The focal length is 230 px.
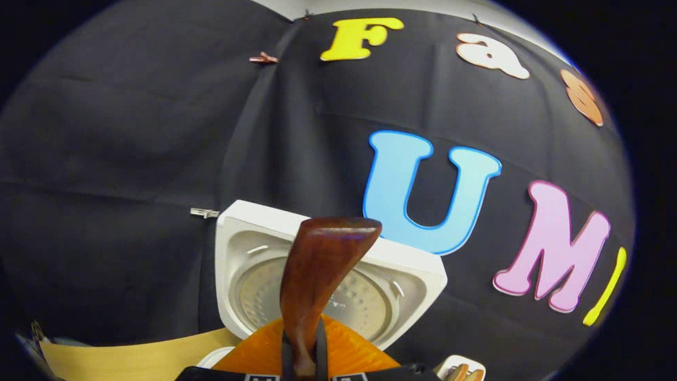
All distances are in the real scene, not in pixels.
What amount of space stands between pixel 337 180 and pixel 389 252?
1.470ft

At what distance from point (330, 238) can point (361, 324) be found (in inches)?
7.97

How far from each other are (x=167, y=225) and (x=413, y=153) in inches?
34.09

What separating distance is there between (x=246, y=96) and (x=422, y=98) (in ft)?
2.22

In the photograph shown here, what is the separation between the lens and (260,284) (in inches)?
8.06

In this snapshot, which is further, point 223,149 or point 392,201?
point 223,149

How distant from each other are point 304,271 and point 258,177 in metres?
0.70

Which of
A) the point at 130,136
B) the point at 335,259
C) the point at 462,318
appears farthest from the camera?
the point at 130,136

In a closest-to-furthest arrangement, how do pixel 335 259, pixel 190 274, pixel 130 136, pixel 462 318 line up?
pixel 335 259, pixel 462 318, pixel 130 136, pixel 190 274

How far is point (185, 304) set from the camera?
61.9 cm

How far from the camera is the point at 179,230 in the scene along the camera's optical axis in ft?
2.20

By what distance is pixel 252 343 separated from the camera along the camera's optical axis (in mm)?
80

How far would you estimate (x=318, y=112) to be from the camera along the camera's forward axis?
26.12 inches

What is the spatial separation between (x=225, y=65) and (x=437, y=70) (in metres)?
0.81

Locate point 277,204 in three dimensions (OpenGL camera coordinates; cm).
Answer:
(-19.5, -5.0, -69.2)

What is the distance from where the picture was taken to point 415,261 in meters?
0.19

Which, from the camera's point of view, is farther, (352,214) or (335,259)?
(352,214)

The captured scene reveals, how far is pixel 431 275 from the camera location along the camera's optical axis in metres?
0.18

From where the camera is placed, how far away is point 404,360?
437 millimetres

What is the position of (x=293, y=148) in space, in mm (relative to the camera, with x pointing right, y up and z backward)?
(-138, 155, -682)

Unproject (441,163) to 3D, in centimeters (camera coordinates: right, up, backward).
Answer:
(27.2, 8.7, -53.3)

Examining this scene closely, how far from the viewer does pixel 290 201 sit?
0.68 meters

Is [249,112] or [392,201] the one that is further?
[249,112]
